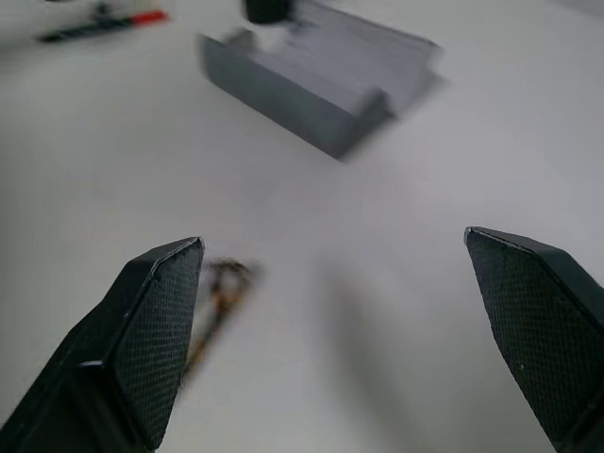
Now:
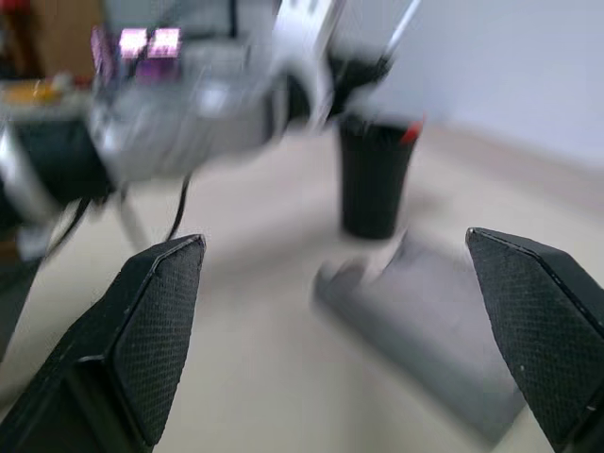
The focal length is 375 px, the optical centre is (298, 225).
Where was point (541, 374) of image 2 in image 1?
on the gripper
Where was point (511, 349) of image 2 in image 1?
on the gripper
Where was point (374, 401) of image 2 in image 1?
[253, 153]
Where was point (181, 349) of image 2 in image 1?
on the gripper
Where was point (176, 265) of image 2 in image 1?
on the gripper
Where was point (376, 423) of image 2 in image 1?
[252, 167]
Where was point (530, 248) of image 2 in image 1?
on the gripper
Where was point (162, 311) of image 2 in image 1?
on the gripper
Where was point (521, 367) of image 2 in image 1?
on the gripper
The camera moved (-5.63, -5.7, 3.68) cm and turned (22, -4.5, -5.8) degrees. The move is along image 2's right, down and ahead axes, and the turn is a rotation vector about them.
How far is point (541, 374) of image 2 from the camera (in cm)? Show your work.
Same point in image 1: it moves with the camera, so can't triangulate
Depth by eye ≈ 7.0 cm
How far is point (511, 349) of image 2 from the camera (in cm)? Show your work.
Same point in image 1: it moves with the camera, so can't triangulate
Depth by eye ≈ 8.0 cm
